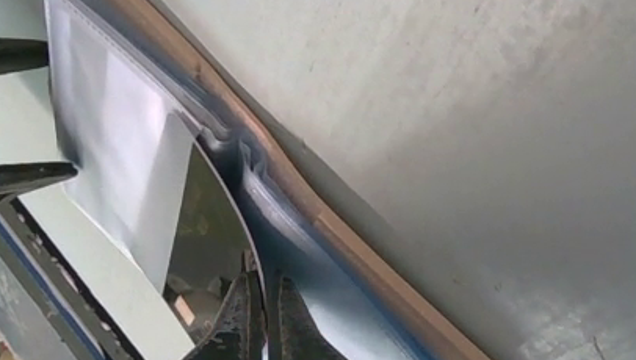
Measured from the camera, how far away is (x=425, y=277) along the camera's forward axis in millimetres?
130

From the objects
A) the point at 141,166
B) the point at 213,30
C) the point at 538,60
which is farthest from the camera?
the point at 141,166

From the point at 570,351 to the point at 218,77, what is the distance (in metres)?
0.088

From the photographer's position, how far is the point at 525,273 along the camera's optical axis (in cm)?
11.1

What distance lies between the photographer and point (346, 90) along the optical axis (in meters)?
0.120

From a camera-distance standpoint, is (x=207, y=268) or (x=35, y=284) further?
(x=35, y=284)

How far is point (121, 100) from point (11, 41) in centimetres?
5.4

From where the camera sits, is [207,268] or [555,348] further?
[207,268]

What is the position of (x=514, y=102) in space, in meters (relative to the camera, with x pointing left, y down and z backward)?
(-0.027, -0.011, -0.096)

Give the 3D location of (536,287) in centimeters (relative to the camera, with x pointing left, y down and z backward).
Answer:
(-3.5, 1.7, -11.0)

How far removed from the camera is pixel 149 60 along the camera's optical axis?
15.1cm

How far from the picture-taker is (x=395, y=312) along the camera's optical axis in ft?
0.433

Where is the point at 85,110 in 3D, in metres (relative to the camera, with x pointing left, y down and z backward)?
(0.064, -0.019, -0.181)

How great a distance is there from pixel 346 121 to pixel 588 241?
1.82 inches

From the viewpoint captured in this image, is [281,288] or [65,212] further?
[65,212]

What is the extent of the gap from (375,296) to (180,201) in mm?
60

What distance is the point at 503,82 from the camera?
9.6cm

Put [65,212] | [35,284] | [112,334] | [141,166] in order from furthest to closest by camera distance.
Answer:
[35,284]
[112,334]
[65,212]
[141,166]

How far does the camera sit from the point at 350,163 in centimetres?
13.0

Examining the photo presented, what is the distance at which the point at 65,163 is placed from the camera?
19.9cm

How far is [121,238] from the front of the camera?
8.34 inches

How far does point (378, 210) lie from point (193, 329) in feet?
0.313
